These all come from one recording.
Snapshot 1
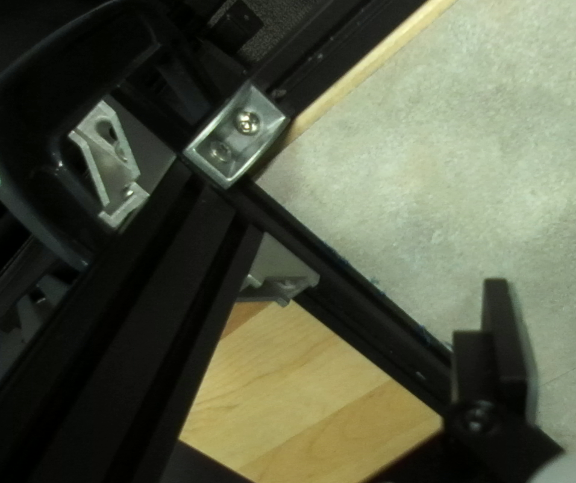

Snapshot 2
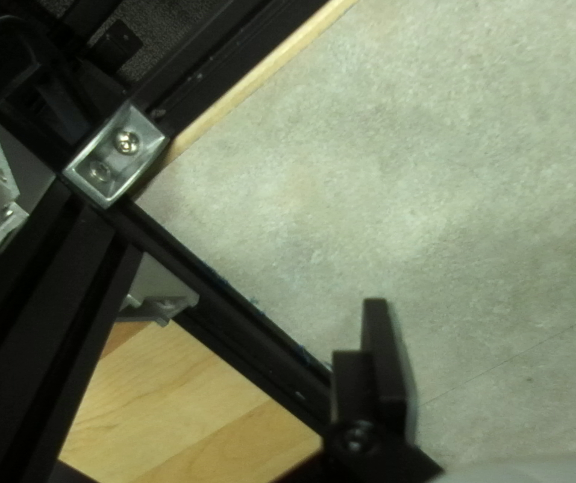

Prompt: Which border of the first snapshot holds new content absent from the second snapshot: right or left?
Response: left

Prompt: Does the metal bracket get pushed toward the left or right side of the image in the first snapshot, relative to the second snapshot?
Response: right

